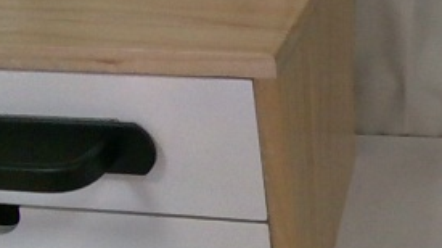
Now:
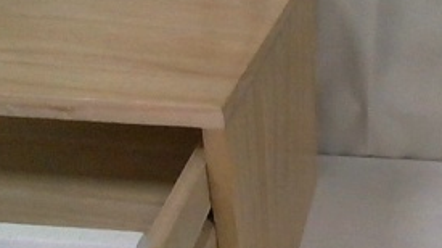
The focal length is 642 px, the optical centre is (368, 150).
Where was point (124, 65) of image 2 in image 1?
[169, 20]
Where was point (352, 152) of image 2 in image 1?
[389, 130]
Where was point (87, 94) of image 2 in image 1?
[134, 45]
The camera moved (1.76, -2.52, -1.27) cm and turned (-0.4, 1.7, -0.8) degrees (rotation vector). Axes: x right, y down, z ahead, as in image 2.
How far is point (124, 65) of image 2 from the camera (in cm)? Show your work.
Match in image 1: (169, 20)
Lens distortion: small
With the camera's turn undone = (169, 20) rotated by (0.4, -1.7, 0.8) degrees = (150, 11)
Shift in y = 11 - 65 = -54 px
Pixels from centre = 11 - 150 = -139 px
Depth = (focal length * move down - pixels from centre * move ahead) / shift = (642 * (-2.52) - (-139) * (-1.27)) / (-54) = (-1617.84 - 176.53) / (-54) = -1794.37 / (-54) = 33.2 cm
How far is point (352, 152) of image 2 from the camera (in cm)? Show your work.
Match in image 1: (389, 130)
Lens distortion: small
With the camera's turn undone = (389, 130) rotated by (0.4, -1.7, 0.8) degrees = (370, 126)
Shift in y = 126 - 152 = -26 px
Pixels from centre = 126 - 150 = -24 px
Depth = (focal length * move down - pixels from centre * move ahead) / shift = (642 * (-2.52) - (-24) * (-1.27)) / (-26) = (-1617.84 - 30.48) / (-26) = -1648.32 / (-26) = 63.4 cm
